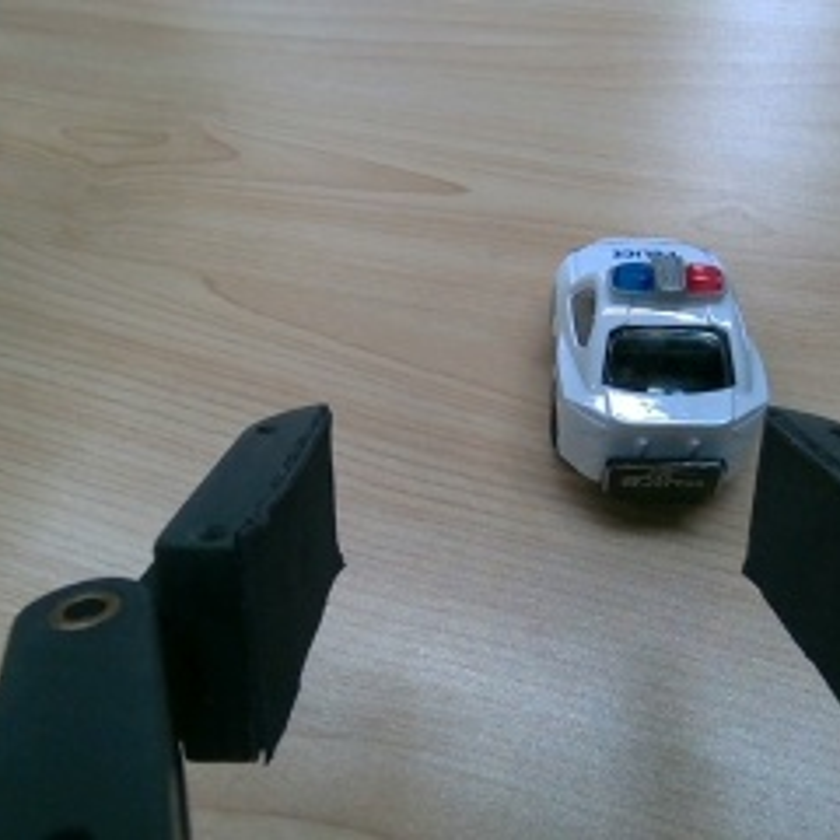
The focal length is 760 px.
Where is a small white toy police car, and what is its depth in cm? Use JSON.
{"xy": [652, 358], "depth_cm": 14.1}
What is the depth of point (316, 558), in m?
0.092
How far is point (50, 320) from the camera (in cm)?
19.3
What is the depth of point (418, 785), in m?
0.128
